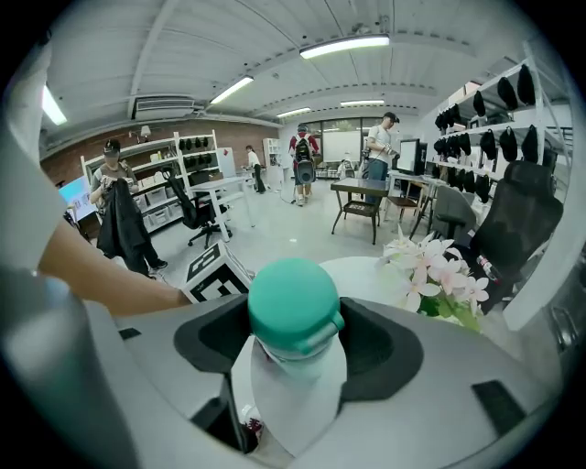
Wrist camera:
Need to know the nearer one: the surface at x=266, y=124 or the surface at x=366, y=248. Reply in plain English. The surface at x=366, y=248 is closer.
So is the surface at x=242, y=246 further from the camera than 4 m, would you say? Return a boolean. False
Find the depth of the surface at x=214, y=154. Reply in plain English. 3.21 m.
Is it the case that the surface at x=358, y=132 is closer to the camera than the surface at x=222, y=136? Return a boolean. False
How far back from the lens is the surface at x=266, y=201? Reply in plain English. The surface at x=266, y=201 sits about 3.50 m away.
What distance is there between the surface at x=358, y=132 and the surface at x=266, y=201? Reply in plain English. roughly 4.60 m
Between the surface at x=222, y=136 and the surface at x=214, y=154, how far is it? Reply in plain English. It's about 1.16 m.
